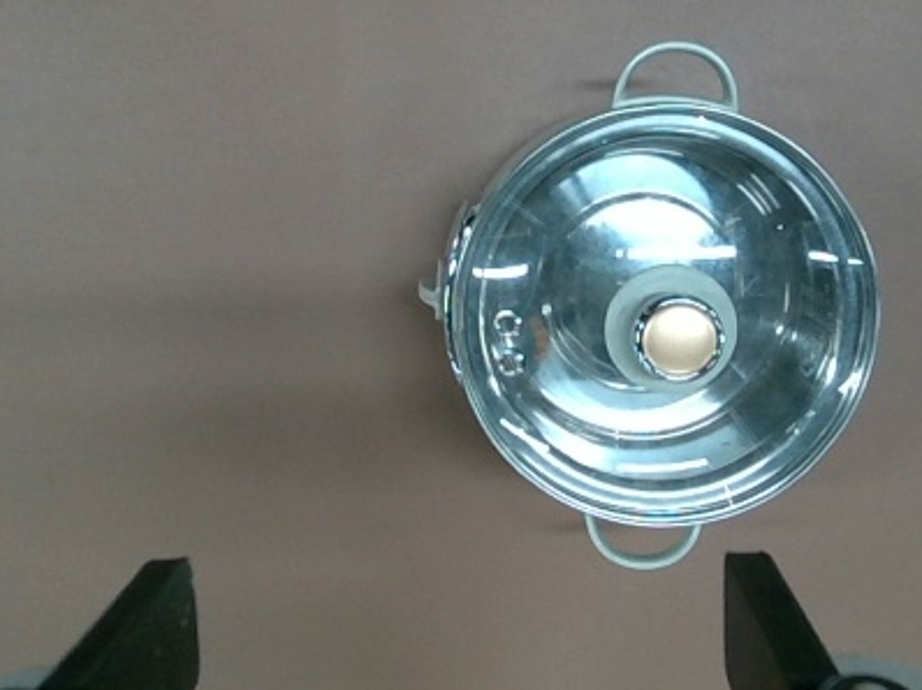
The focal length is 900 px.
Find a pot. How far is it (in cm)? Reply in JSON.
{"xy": [649, 297], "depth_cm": 47.0}
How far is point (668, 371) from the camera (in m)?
0.458
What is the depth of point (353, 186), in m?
0.632
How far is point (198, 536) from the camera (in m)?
0.656
